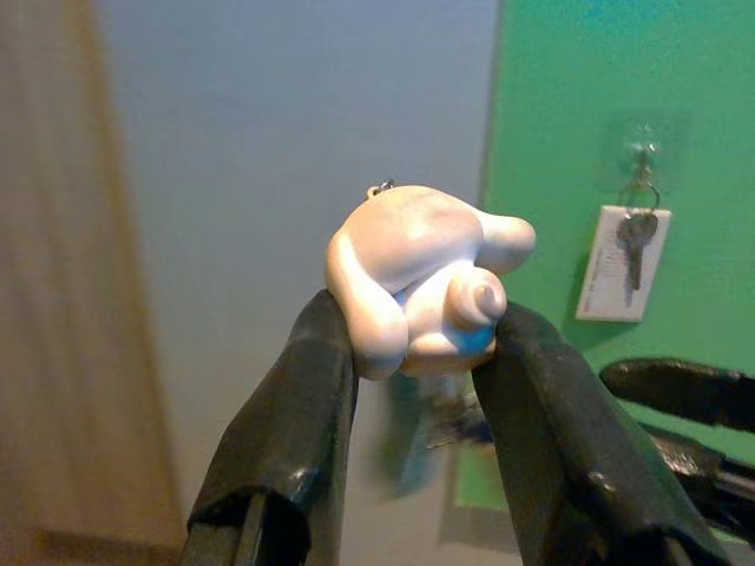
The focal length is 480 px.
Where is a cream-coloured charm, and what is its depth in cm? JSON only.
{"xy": [415, 258], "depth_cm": 8.6}
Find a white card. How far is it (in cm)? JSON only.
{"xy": [606, 300], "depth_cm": 35.2}
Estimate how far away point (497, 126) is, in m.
0.329
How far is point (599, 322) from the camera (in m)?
0.364
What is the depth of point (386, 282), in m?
0.086
